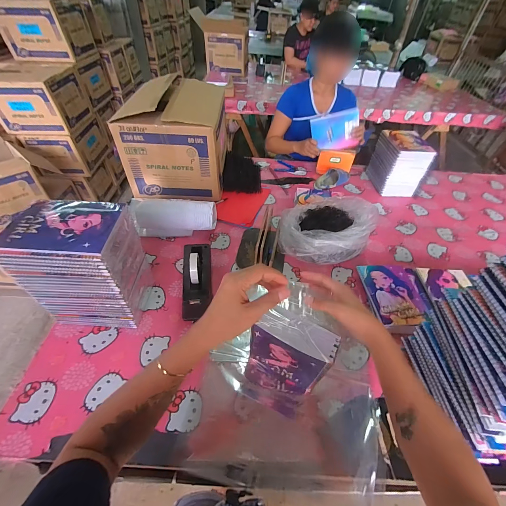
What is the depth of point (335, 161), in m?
1.192
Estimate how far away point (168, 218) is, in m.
0.826
